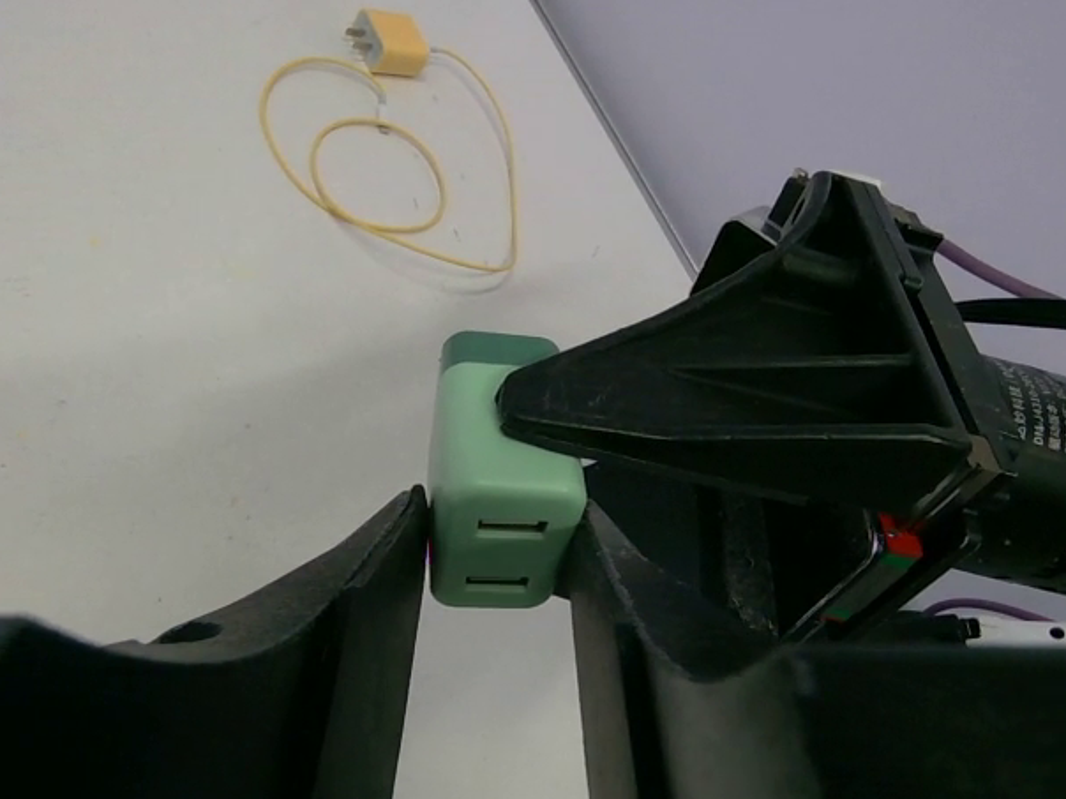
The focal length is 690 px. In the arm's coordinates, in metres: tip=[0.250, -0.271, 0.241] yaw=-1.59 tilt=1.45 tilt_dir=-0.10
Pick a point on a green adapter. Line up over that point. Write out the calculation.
Green adapter: pixel (505, 498)
Spot straight below the gripper: (497, 509)
Error right in the image ~ -0.012 m
Error up in the image ~ -0.009 m
Image right, in the arm's axes = (cos(yaw), sin(yaw)) = (cos(-1.59), sin(-1.59)) = (-0.019, -1.000)
Image up, in the arm's axes = (-sin(yaw), cos(yaw)) = (1.000, -0.019)
Move = error right * image right + error up * image up = -0.012 * (-0.019, -1.000) + (-0.009) * (1.000, -0.019) = (-0.009, 0.012) m
Goal = tip + move = (0.250, -0.271) + (-0.009, 0.012) = (0.241, -0.259) m
Distance to move = sqrt((-0.009)**2 + 0.012**2) = 0.015 m
Lined up already (within 0.02 m)? 0.015 < 0.02, so yes
